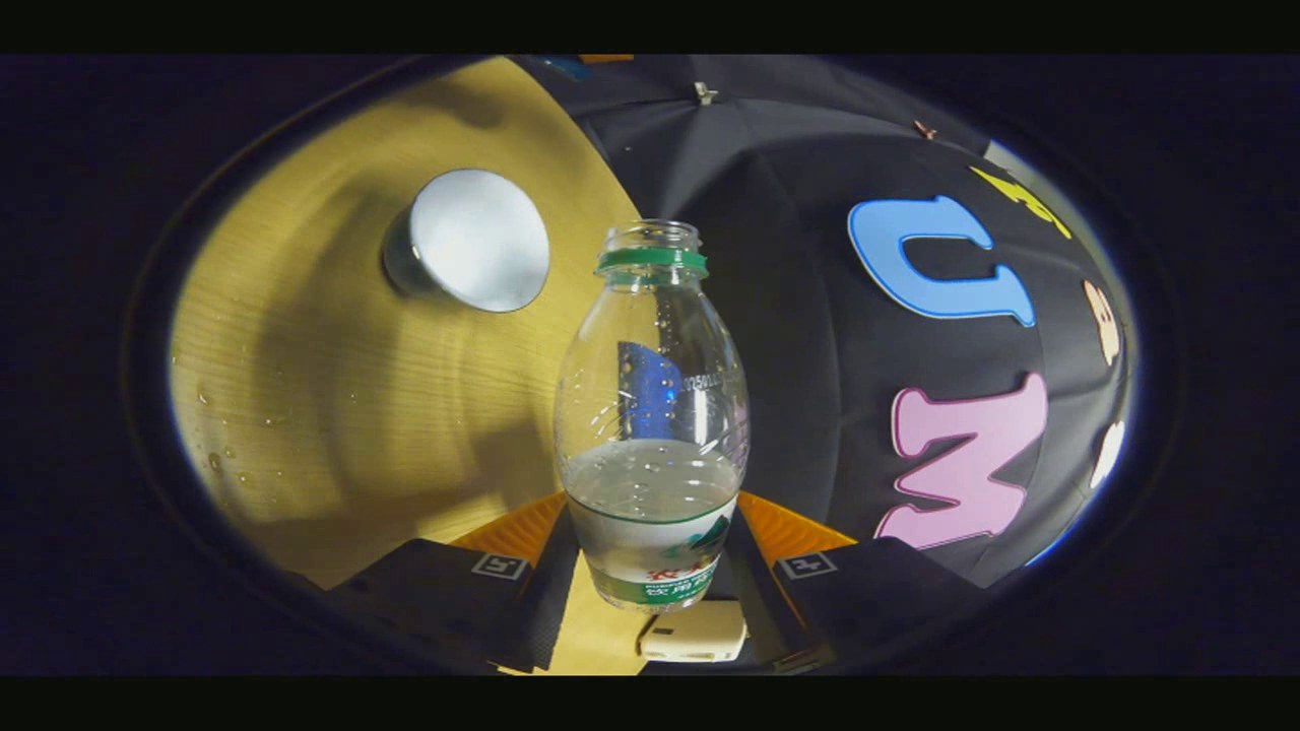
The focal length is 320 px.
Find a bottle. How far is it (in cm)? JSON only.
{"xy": [652, 397], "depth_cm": 8.7}
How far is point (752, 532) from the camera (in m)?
0.096
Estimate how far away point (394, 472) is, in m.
0.093
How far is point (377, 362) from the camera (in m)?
0.092
